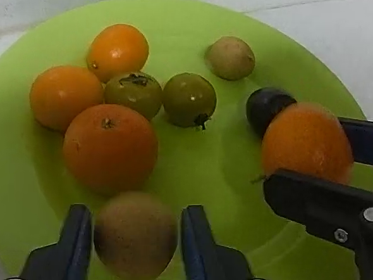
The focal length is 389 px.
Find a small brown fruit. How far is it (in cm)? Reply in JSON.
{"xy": [231, 57], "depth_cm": 21.7}
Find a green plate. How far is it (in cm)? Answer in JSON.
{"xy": [13, 168], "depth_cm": 16.6}
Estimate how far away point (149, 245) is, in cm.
10.6
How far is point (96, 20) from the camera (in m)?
0.237
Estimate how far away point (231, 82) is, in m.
0.229
